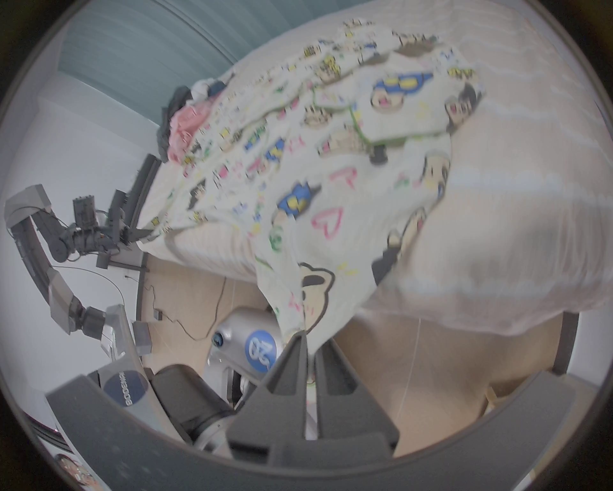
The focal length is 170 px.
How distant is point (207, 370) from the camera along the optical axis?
1.421 feet

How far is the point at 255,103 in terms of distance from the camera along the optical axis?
24.9 centimetres

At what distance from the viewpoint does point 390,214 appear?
0.100 meters

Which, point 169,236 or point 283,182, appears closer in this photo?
point 283,182

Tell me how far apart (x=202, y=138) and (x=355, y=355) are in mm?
791

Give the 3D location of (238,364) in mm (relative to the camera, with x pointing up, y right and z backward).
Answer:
(-318, -180, -366)

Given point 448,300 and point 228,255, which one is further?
point 228,255

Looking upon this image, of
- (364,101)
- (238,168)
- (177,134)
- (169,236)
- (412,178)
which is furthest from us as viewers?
(177,134)

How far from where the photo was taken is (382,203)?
104 mm

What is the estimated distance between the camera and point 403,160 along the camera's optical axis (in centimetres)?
10.1

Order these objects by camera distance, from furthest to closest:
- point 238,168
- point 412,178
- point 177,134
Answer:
point 177,134 > point 238,168 > point 412,178

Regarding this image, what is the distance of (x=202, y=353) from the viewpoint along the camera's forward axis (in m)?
0.849

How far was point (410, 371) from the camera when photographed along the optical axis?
0.371 m

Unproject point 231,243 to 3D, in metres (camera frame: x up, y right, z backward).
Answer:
(0.004, -0.096, -0.204)

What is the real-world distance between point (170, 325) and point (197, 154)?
1.604 metres

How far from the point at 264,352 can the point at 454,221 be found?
40.6 cm

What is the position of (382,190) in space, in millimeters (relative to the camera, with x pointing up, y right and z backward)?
(38, 54, -106)

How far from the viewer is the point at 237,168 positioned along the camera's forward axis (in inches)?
8.58

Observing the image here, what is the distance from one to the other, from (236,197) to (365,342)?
53.6 cm

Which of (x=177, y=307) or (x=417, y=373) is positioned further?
(x=177, y=307)

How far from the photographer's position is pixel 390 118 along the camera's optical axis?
106 millimetres

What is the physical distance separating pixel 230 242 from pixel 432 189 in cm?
21.8

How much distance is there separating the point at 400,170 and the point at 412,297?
9.8 cm
